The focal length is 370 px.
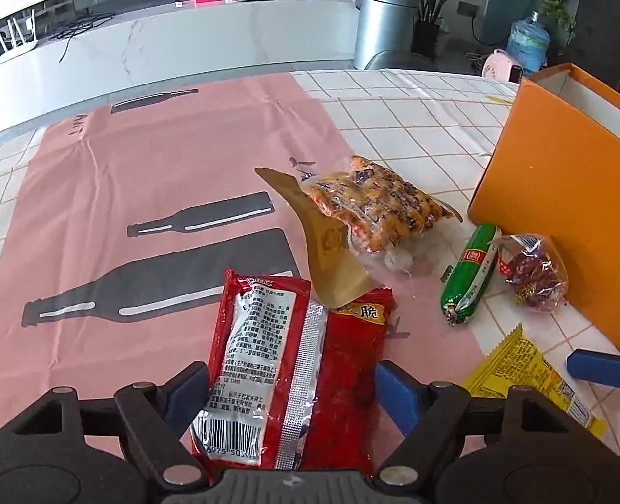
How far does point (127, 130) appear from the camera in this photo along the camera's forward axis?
0.303 m

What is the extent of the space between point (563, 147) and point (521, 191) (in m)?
0.045

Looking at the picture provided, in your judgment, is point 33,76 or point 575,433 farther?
point 33,76

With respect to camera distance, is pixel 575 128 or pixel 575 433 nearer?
pixel 575 433

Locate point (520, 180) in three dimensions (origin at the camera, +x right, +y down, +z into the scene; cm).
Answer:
(13.6, -4.8, 20.6)

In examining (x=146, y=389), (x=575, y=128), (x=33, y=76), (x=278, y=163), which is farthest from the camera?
(x=33, y=76)

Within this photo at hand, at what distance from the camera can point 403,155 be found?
0.302 m

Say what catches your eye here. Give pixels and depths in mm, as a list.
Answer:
- red snack packet (291, 370): 144 mm
- tablecloth (143, 188): 251 mm
- orange box wall (577, 217): 183 mm

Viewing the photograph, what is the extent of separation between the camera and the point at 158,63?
1.296 meters

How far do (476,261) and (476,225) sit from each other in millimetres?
65

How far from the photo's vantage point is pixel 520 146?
194 mm

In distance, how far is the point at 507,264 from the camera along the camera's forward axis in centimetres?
19.5

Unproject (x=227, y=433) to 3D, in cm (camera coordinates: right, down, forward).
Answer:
(-3.2, 7.1, 12.9)

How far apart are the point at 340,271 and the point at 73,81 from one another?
1.572 meters

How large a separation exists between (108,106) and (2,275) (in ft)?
0.773

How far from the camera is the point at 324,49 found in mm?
1517

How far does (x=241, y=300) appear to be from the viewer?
16.4cm

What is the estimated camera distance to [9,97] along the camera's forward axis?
1.048 m
